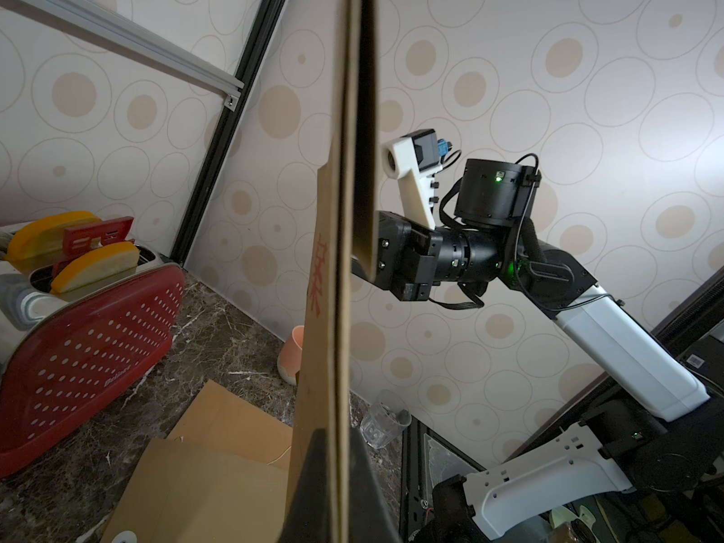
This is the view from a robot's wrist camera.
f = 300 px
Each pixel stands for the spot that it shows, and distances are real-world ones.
Going straight from the spot at (505, 93) to the spot at (243, 216) covers 62.8 centimeters.
The estimated distance from the red toaster seen at (84, 347) to the spot at (693, 162) is 98.1 centimeters.
The range from the camera to the spot at (412, 510) is 57.4 centimeters.
The real-world distance between the spot at (404, 151) and the spot at (118, 126) is approximately 49.8 centimeters.
The distance between the lens and the red toaster seen at (84, 347) is 30.7 centimeters.
In this image, the depth of the spot at (693, 162) is roughly 60.4 centimeters.
Comparing the spot at (243, 216) with the spot at (404, 151), the nearer to the camera is the spot at (404, 151).
Taking depth into account, the spot at (524, 113) and the spot at (412, 510) are 73.6 centimeters apart.
